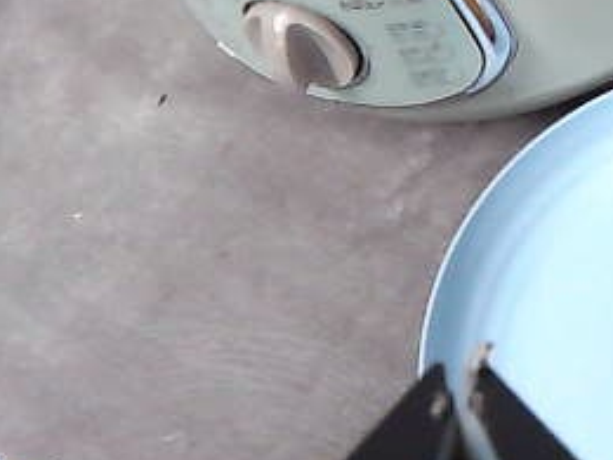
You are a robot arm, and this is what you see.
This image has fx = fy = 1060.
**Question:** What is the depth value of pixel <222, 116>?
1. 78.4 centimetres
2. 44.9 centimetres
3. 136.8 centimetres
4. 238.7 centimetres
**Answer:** 2

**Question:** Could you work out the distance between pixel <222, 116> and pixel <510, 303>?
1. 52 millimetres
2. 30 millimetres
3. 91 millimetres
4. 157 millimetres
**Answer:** 4

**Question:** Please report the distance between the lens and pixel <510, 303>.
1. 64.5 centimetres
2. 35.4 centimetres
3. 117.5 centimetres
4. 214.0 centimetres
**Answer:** 2

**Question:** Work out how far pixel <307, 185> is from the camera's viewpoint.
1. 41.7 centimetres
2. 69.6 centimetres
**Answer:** 1

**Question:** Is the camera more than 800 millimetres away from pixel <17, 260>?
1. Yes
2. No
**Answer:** 2

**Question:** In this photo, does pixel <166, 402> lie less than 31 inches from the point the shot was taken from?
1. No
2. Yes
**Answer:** 2

